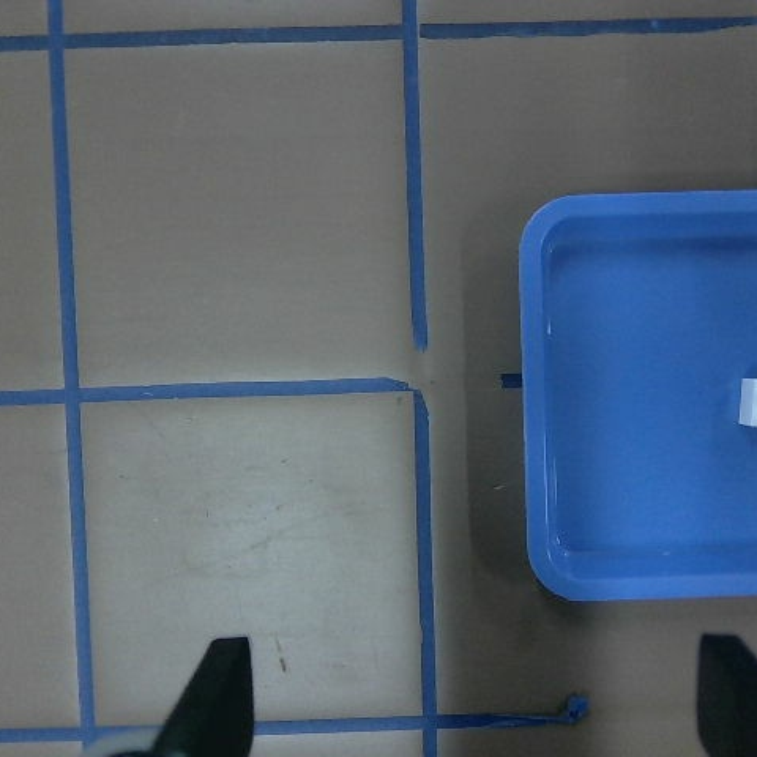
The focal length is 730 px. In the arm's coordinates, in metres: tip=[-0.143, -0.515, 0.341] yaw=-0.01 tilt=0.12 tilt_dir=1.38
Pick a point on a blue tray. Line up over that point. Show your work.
Blue tray: at (661, 298)
Spot straight below the gripper: (434, 464)
Gap right in the image ≈ 0.159 m
Gap up in the image ≈ 0.113 m
Image right, in the arm's axes = (cos(yaw), sin(yaw)) = (cos(-0.01), sin(-0.01)) = (1.000, -0.010)
Image up, in the arm's axes = (-sin(yaw), cos(yaw)) = (0.010, 1.000)
Move = gap right · image right + gap up · image up = 0.159 · (1.000, -0.010) + 0.113 · (0.010, 1.000) = (0.160, 0.111) m
New position = tip + move = (-0.143, -0.515) + (0.160, 0.111) = (0.017, -0.404) m
Length of the move = √(0.160² + 0.111²) = 0.195 m
Lined up before the move (within 0.02 m)? 0.195 ≥ 0.02, so no
